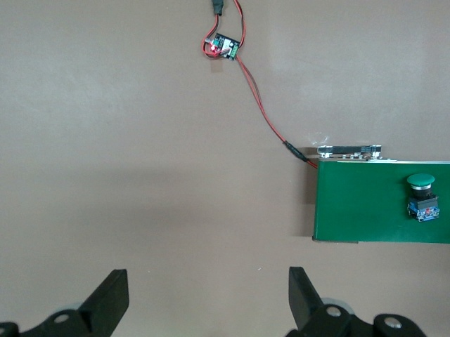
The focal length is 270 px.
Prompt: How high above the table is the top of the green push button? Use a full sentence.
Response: The top of the green push button is 85mm above the table.

